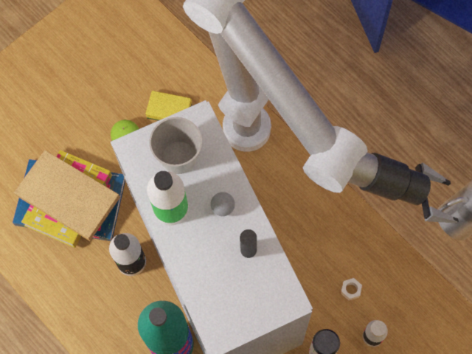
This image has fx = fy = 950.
- In the actual world, the cup seen at x=175, y=144 is how far from the box seen at x=67, y=195? Roughly is fine.
- 0.4 m
- closer one? the box seen at x=67, y=195 / the cup seen at x=175, y=144
[A] the cup
[B] the box
- A
- distance camera pixel x=118, y=178
[A] 3.8 m
[B] 2.0 m
- B
- distance from camera to the ball seen at x=223, y=203?
[A] 0.5 m
[B] 1.6 m
[C] 1.1 m
[D] 0.7 m
- B
- How far is the nut seen at x=355, y=284 beyond pixel x=157, y=331 as seen from the camera?
[A] 0.2 m
[B] 0.3 m
- B
